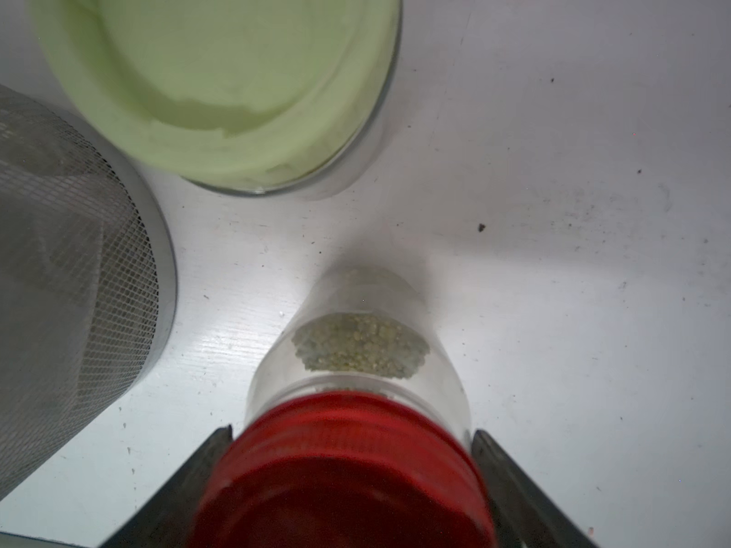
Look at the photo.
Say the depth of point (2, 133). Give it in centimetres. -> around 11.3 cm
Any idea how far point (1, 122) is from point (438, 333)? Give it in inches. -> around 8.8 in
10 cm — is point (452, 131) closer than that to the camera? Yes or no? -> no
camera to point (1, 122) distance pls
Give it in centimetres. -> around 11.5 cm
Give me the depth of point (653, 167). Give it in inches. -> around 6.8 in
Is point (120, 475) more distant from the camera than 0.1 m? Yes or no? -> yes
